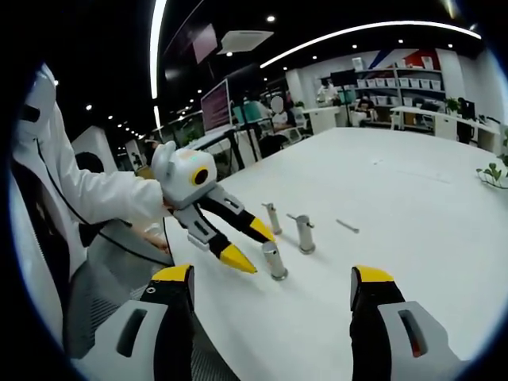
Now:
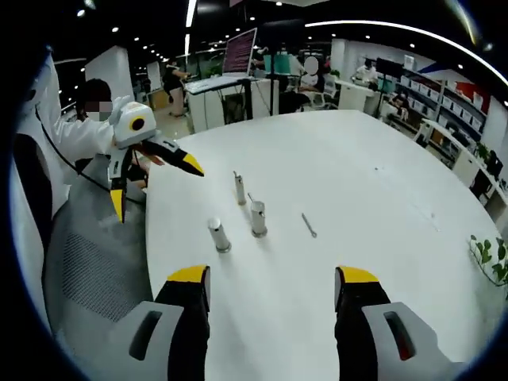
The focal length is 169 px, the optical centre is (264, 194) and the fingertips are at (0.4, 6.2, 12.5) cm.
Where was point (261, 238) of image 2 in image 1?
[312, 254]
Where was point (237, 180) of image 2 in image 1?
[269, 209]
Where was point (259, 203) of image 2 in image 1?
[302, 217]
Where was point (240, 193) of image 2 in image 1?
[274, 222]
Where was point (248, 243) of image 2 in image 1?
[302, 261]
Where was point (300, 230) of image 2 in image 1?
[343, 232]
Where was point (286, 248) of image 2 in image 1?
[338, 252]
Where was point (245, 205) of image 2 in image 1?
[282, 233]
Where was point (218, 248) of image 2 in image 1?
[275, 276]
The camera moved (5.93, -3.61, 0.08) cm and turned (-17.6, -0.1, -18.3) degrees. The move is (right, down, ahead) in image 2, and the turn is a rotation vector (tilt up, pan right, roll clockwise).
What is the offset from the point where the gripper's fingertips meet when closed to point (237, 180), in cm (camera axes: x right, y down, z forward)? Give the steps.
Match in image 1: (269, 209)
Lens distortion: small
With the camera's turn undone = (269, 209) rotated by (17.6, 0.1, 18.3) degrees = (273, 158)
Shift in x = 273 − 237 = 36 px
Pixels from centre = 273 − 264 = 9 px
Depth = (focal length × move right − pixels from centre × move ahead) ÷ shift = (169 × 5.93 − 9 × 0.08) ÷ 36 = (1002.17 − 0.72) ÷ 36 = 1001.45 ÷ 36 = 27.8 cm
Right of the camera = (x − centre x) × depth ÷ focal length = (237 − 264) × 27.8 ÷ 169 = -4.4 cm
Down from the camera = (y − centre y) × depth ÷ focal length = (180 − 194) × 27.8 ÷ 169 = -2.3 cm
From the fingertips = (right, down, depth) − fingertips = (-4.4, -2.3, 27.8) − (0.4, 6.2, 12.5) = (-4.8, -8.5, 15.3) cm
Is that point where the fingertips would close? no
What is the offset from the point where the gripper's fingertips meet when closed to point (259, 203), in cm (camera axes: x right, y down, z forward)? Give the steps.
Match in image 1: (302, 217)
Lens distortion: small
With the camera's turn undone = (302, 217) rotated by (17.6, 0.1, 18.3) degrees = (301, 176)
Shift in x = 301 − 259 = 42 px
Pixels from centre = 301 − 264 = 37 px
Depth = (focal length × move right − pixels from centre × move ahead) ÷ shift = (169 × 5.93 − 37 × 0.08) ÷ 42 = (1002.17 − 2.96) ÷ 42 = 999.21 ÷ 42 = 23.8 cm
Right of the camera = (x − centre x) × depth ÷ focal length = (259 − 264) × 23.8 ÷ 169 = -0.7 cm
Down from the camera = (y − centre y) × depth ÷ focal length = (203 − 194) × 23.8 ÷ 169 = 1.3 cm
From the fingertips = (right, down, depth) − fingertips = (-0.7, 1.3, 23.8) − (0.4, 6.2, 12.5) = (-1.1, -4.9, 11.3) cm
Is that point where the fingertips would close? no
